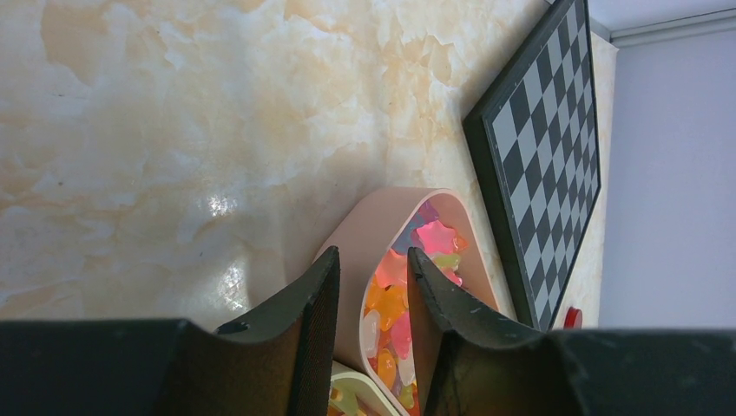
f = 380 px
(1) I want the one farther from the camera, the surface at <402, 30> or the surface at <201, 253>.
Solution: the surface at <402, 30>
(2) How far into the scene is the surface at <381, 33>, counting from the camera in centimetres?
Solution: 20.5 centimetres
(3) What is the range offset of the surface at <670, 146> behind the surface at <234, 136> in centimetres?
Solution: 57.8 centimetres
(4) What's the camera depth reading for the surface at <242, 196> in centimetres?
Solution: 15.2 centimetres
(5) What is the depth value of the surface at <386, 137> in centimetres?
Solution: 21.7 centimetres
